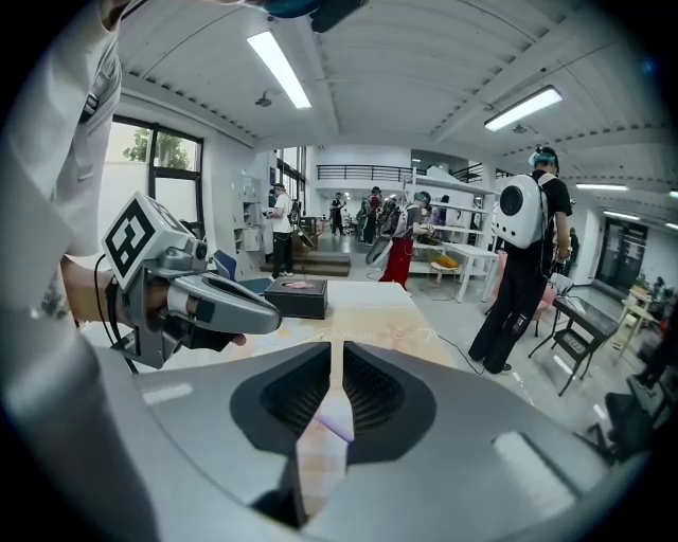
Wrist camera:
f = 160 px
**Tell me the distance between the camera and pixel [457, 357]. Measure in feet.**
4 ft.

**Is it pixel [333, 162] or pixel [455, 182] that's closer to the camera?**
Pixel [455, 182].

**How far is pixel [237, 182] to pixel [455, 182] (feet)?**
12 ft.

**Of pixel [443, 304] and pixel [285, 168], is the latter farther from the camera?**
Yep.

**From where this photo was taken, how far away is pixel [368, 272] (feet)?**
10 ft.

